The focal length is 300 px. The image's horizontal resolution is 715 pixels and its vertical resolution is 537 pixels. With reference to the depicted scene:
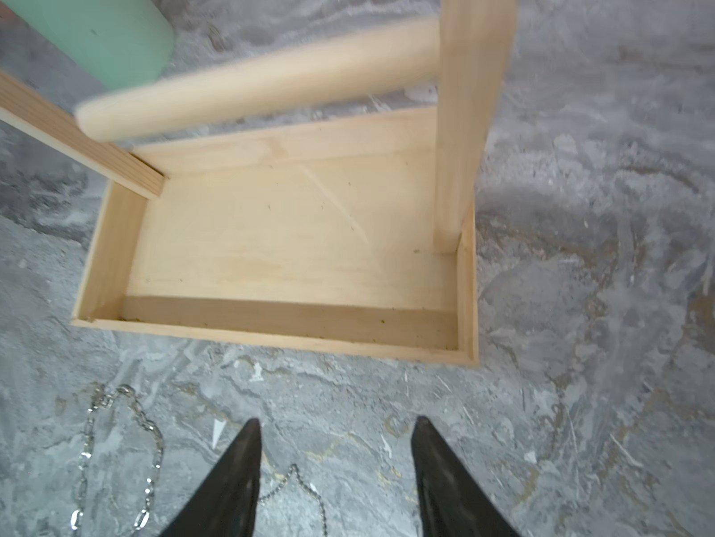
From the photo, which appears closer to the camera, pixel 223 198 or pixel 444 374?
pixel 444 374

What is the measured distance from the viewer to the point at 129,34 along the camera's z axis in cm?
29.0

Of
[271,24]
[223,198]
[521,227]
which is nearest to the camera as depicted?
[521,227]

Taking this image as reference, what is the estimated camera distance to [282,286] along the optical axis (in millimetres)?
239

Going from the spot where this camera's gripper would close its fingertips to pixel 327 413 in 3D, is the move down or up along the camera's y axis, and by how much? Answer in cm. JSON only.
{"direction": "down", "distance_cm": 4.6}

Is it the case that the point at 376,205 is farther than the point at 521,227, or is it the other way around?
the point at 376,205

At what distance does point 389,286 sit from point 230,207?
16.2cm

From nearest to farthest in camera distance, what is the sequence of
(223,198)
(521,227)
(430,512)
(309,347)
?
1. (430,512)
2. (309,347)
3. (521,227)
4. (223,198)

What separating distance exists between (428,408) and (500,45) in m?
0.182

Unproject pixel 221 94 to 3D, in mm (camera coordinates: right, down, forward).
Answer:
(-48, -57, 102)

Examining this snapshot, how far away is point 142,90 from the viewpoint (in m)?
0.107

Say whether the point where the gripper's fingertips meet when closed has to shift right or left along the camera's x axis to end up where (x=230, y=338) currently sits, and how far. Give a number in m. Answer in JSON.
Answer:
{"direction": "left", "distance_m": 0.082}

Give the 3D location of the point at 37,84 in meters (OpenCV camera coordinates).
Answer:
(-0.484, -0.259, 0.418)

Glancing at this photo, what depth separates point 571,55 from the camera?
232 millimetres

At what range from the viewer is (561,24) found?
0.240 metres

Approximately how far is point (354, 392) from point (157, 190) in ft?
0.866

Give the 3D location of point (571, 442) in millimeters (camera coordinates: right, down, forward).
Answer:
(120, 91, 178)

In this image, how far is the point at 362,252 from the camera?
0.754ft

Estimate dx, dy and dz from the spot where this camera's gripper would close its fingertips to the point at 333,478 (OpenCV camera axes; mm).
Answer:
(-12, 80, 105)

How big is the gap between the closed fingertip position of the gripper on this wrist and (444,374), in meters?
0.122

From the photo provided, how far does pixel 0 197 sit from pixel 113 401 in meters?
0.351

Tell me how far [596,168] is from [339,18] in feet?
0.866

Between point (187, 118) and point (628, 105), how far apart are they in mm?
274

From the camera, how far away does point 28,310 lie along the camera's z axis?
12.07 inches

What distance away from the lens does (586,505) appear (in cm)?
17.0

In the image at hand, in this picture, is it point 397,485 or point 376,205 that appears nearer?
point 397,485

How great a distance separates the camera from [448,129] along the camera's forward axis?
0.105 meters
